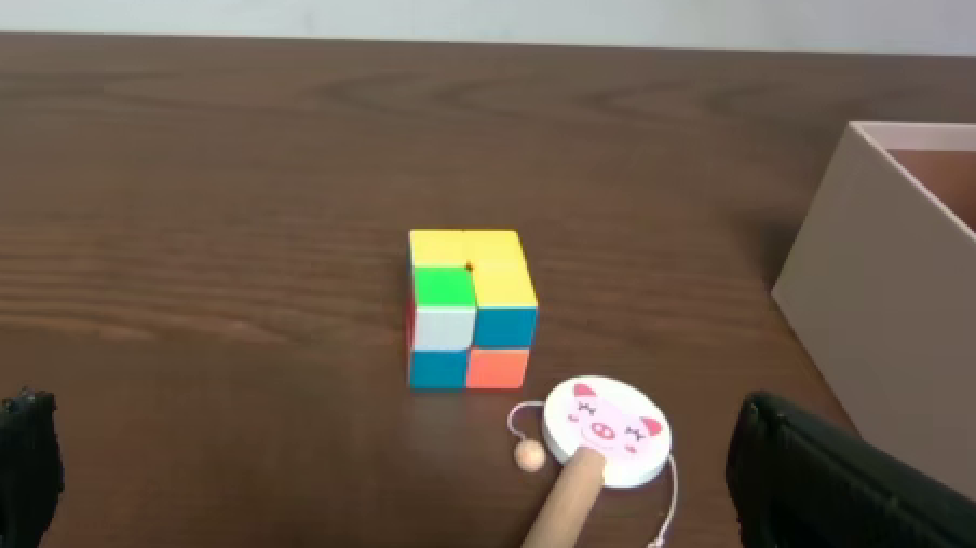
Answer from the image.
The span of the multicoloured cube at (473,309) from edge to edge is 5.0 centimetres.
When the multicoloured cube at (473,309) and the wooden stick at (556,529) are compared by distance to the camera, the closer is the wooden stick.
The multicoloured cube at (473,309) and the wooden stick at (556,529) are 8.3 centimetres apart.
